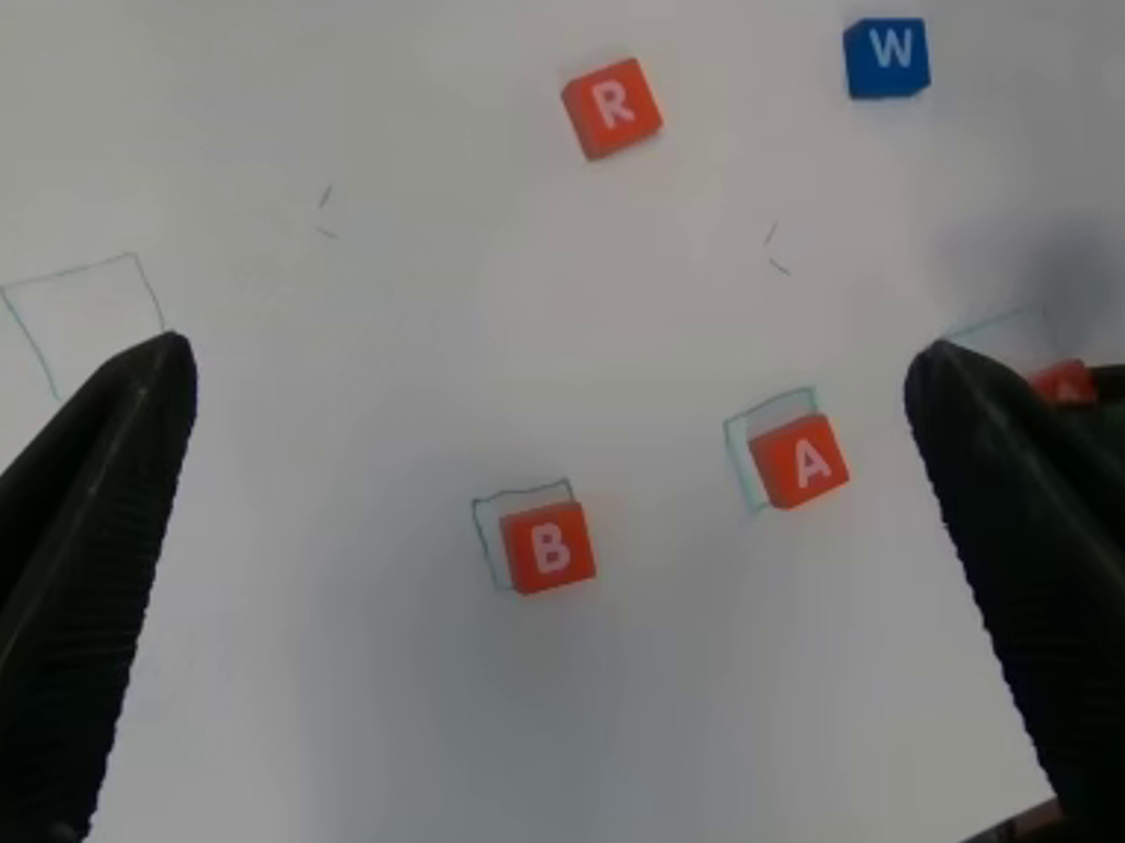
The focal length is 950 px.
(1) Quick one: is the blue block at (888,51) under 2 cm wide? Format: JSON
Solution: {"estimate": false}
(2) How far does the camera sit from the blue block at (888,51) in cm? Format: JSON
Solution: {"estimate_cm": 39.5}
